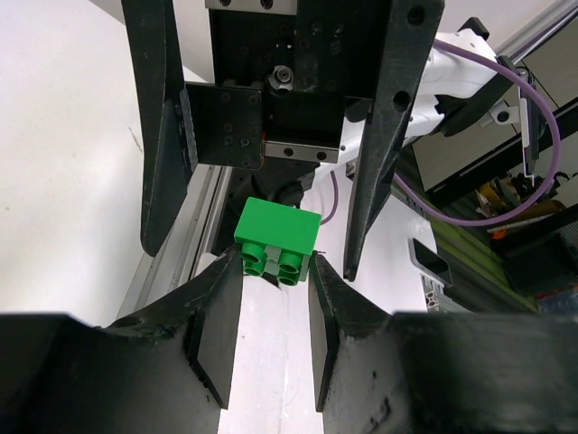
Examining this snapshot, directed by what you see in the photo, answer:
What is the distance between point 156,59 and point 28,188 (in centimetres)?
30.4

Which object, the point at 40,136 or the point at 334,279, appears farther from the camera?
the point at 40,136

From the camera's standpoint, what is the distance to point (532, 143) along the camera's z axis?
591mm

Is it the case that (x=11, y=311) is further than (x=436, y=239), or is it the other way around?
(x=436, y=239)

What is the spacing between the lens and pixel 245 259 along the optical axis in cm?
14.3

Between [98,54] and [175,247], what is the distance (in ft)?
1.046

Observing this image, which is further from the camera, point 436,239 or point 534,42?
point 436,239

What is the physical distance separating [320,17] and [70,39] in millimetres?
504

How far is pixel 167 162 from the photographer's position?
6.51 inches

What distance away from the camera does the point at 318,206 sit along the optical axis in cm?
67.8

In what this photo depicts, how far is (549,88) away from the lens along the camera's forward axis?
2872mm

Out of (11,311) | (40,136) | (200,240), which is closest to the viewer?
(11,311)

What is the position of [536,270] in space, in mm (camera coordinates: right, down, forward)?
(2606, 530, 3689)

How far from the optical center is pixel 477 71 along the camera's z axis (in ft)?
1.287

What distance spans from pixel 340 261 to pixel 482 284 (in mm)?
3196

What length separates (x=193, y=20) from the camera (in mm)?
627

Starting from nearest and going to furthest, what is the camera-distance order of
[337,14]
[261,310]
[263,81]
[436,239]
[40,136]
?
[261,310] → [337,14] → [263,81] → [40,136] → [436,239]

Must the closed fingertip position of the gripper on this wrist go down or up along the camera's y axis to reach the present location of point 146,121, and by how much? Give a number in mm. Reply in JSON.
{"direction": "up", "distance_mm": 61}

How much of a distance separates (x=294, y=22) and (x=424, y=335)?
6.99 inches

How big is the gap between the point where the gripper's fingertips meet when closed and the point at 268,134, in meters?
0.093

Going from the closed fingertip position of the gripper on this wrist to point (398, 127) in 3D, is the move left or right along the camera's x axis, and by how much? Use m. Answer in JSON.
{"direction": "right", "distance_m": 0.053}

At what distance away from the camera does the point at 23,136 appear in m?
0.391

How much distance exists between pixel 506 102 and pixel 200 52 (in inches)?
25.35

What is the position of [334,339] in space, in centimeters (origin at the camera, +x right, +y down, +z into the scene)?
(0.4, 1.1, 3.3)

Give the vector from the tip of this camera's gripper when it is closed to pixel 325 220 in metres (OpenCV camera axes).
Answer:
(0.073, -0.017, 0.503)

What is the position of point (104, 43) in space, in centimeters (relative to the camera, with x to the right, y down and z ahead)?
(-28.4, -27.1, 54.0)

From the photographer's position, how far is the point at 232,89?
185mm
